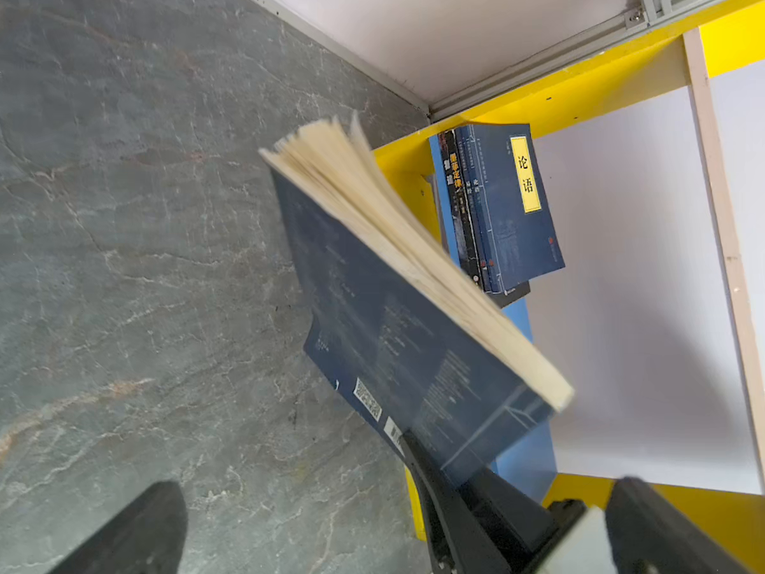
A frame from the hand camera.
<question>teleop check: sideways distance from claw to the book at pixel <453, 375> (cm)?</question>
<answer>That's 2.5 cm to the right.</answer>
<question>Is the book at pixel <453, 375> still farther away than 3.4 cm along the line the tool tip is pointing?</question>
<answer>yes</answer>
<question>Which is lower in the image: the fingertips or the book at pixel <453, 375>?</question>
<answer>The fingertips are lower in the image.</answer>
